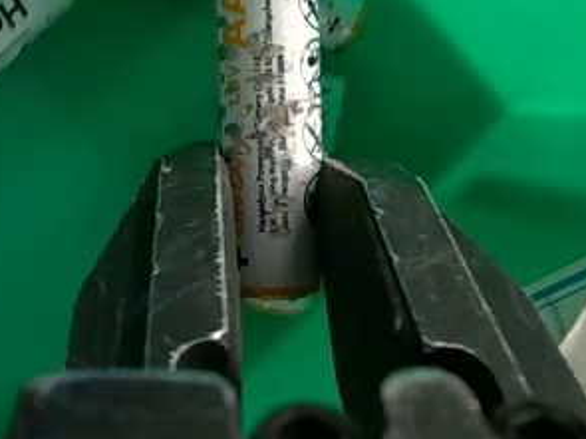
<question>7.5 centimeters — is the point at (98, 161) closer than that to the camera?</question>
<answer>No</answer>
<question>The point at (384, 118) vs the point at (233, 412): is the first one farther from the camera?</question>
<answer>Yes</answer>
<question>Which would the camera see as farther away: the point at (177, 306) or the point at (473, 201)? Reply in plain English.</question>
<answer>Of the point at (177, 306) and the point at (473, 201), the one farther from the camera is the point at (473, 201).</answer>
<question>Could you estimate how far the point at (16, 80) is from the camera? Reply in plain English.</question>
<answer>The depth of the point at (16, 80) is 16 centimeters.</answer>
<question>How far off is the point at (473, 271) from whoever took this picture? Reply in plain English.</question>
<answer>Measured from the camera, the point at (473, 271) is 8 centimeters away.</answer>
